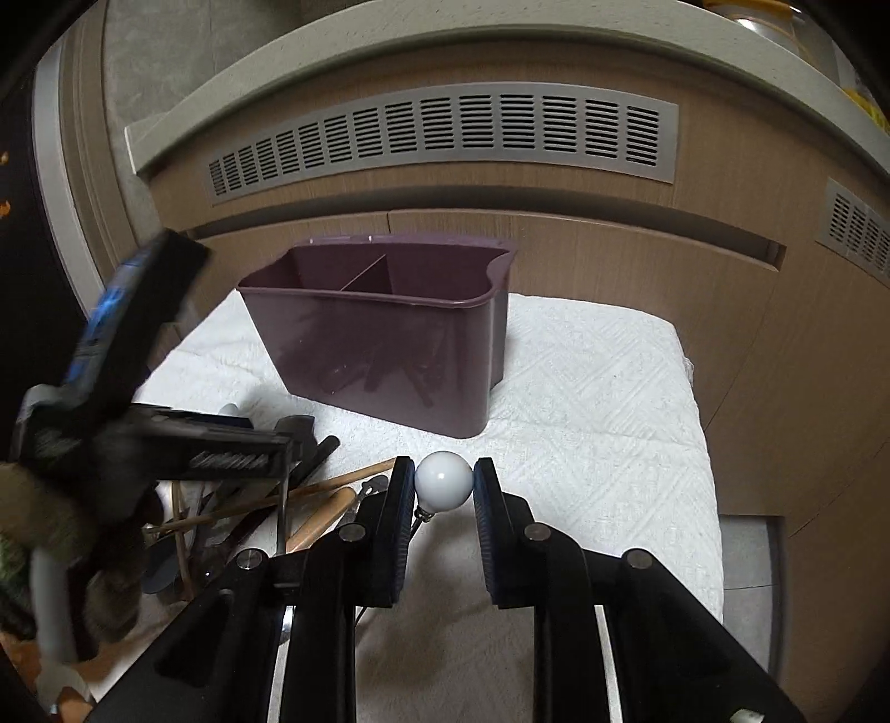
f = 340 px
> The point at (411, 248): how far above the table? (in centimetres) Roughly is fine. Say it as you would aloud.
Ten centimetres
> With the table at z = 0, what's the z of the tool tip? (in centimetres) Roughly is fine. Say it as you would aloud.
Seven centimetres
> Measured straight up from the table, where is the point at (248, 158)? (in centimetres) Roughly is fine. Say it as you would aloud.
Nineteen centimetres
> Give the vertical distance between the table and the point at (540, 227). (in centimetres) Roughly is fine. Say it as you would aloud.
Seven centimetres
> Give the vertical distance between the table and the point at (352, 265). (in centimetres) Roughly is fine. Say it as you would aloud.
Eight centimetres
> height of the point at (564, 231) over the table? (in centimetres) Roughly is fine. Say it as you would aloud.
Seven centimetres
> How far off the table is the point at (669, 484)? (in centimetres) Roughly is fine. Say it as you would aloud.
Zero centimetres
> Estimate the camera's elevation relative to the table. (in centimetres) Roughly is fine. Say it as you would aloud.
Nineteen centimetres
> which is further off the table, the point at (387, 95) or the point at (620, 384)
The point at (387, 95)
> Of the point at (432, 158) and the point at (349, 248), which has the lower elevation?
The point at (349, 248)
